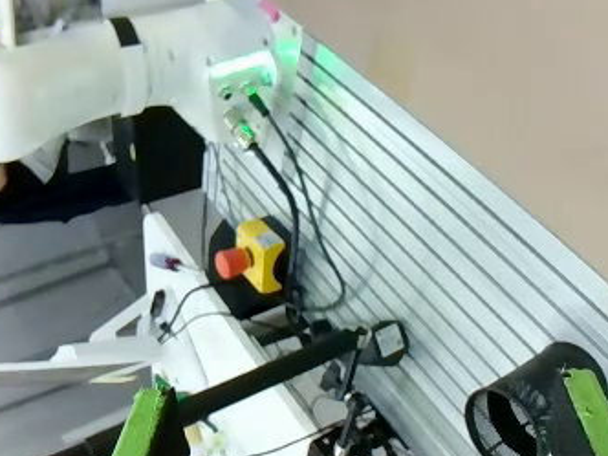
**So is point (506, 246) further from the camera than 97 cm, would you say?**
no

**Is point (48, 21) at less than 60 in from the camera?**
no

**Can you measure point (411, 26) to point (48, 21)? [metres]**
about 2.224 m

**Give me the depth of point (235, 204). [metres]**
about 1.048 m

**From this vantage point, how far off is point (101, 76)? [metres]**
about 0.704 m

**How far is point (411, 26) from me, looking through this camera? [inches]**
about 15.8 in

